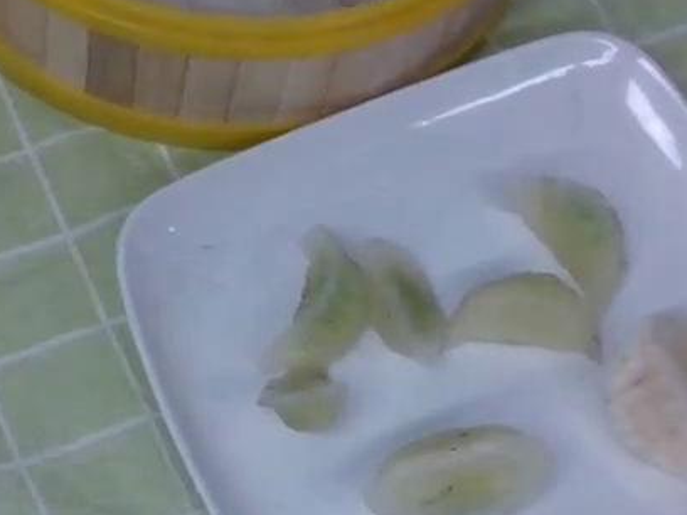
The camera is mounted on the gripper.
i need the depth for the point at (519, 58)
594 millimetres

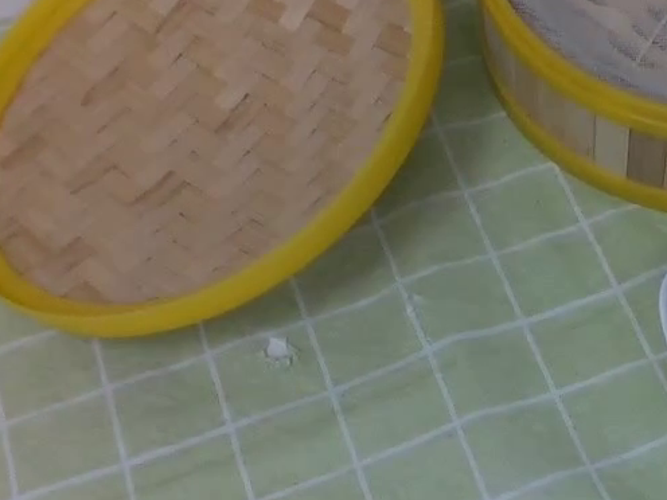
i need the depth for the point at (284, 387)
561 millimetres

